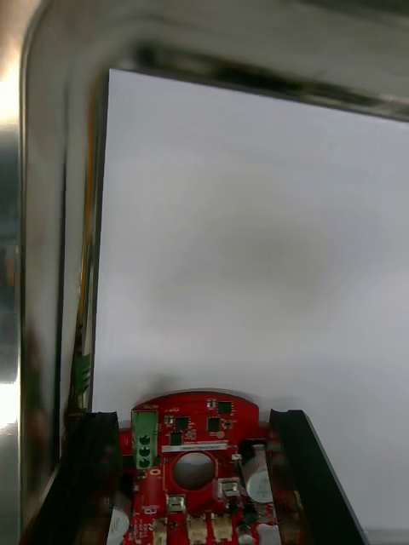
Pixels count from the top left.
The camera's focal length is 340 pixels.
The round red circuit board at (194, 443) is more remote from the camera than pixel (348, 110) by 28 mm.
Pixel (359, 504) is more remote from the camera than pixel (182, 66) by 69 mm.
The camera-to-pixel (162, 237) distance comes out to 118 mm.
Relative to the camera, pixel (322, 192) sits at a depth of 121 mm.
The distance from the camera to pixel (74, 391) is 127 mm.
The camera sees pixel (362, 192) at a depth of 123 mm.
